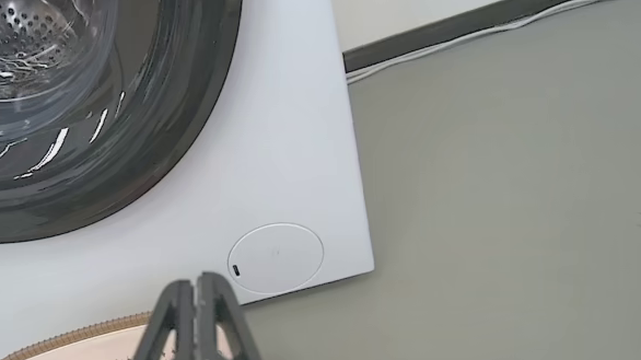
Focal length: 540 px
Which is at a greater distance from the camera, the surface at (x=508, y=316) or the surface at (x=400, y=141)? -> The surface at (x=400, y=141).
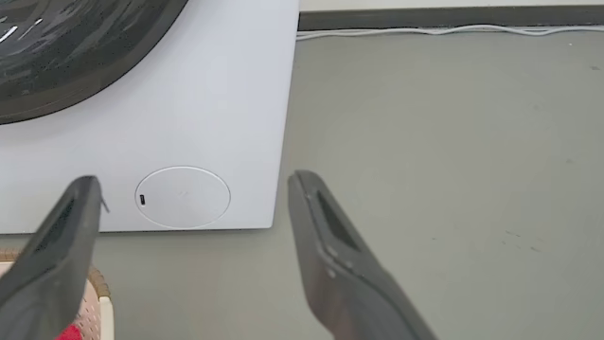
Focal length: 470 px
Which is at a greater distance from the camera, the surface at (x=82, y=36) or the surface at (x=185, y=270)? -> The surface at (x=185, y=270).
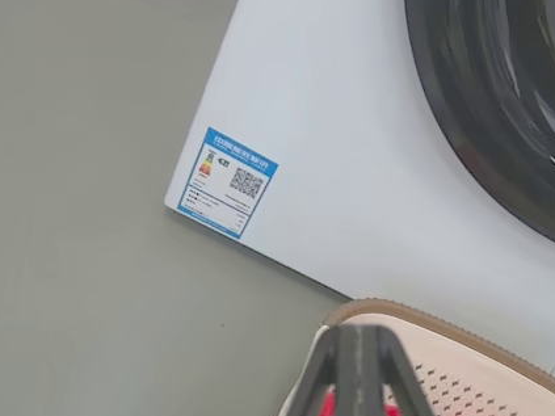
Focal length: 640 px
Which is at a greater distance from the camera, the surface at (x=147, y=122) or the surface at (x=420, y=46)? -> The surface at (x=147, y=122).
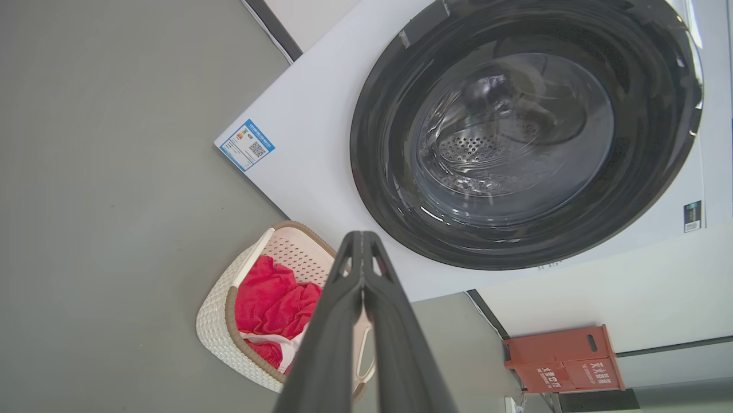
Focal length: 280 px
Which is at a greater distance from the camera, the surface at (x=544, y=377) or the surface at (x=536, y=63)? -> The surface at (x=544, y=377).
